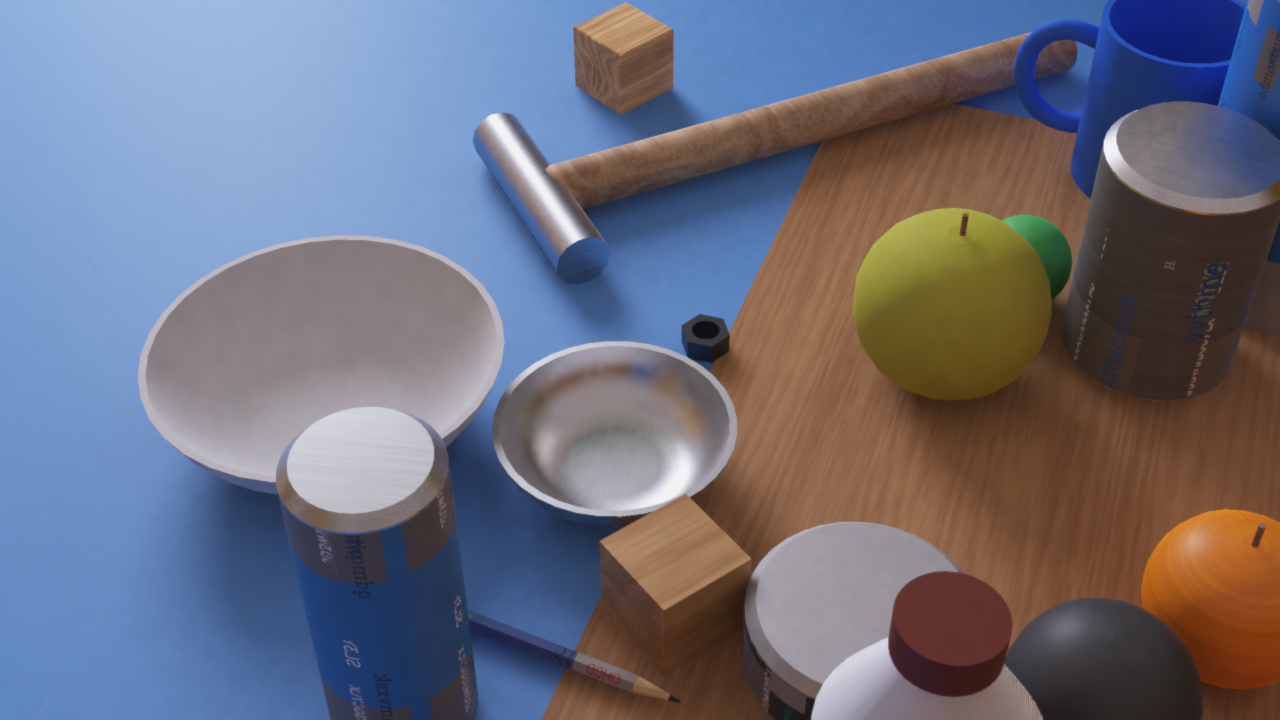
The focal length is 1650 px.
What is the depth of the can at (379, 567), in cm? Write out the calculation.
Physical size ≈ 5.1 cm
Edges: (298, 578), (460, 558)
Size in pixels = √((460 − 298)² + (578 − 558)²) = 163 px
Distance = focal length × physical size ÷ size in pixels = 1650 × 5.1 ÷ 163 = 51.6 cm
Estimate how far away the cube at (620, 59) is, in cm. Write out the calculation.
Physical size ≈ 5.9 cm
Edges: (575, 81), (673, 34)
Size in pixels = √((673 − 575)² + (81 − 34)²) = 109 px
Distance = focal length × physical size ÷ size in pixels = 1650 × 5.9 ÷ 109 = 89.3 cm
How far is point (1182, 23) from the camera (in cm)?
80.5
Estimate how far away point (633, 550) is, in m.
0.600
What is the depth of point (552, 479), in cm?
67.3
